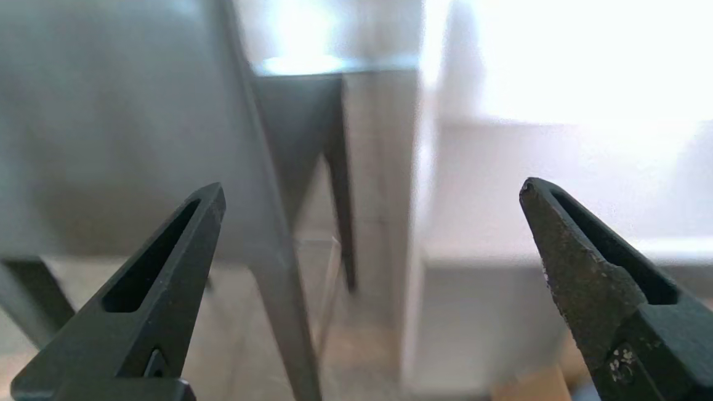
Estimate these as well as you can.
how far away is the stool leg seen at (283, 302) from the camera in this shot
Depth: 41.1 cm.
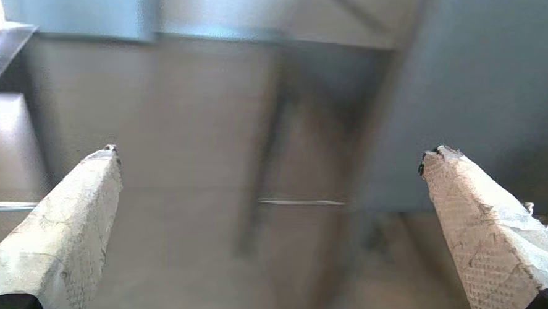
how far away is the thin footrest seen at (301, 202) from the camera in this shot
Depth: 121.9 cm.
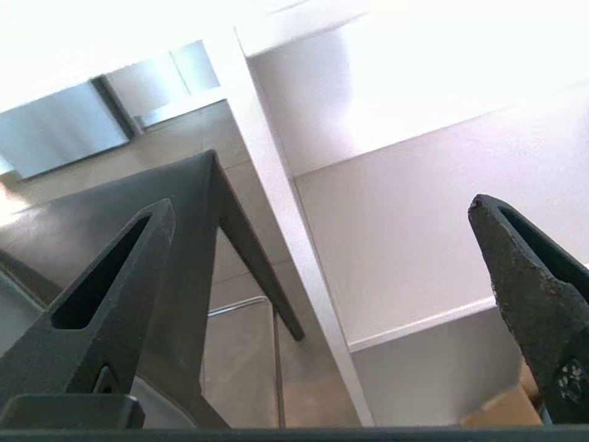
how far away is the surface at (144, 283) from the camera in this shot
Depth: 9.6 cm.
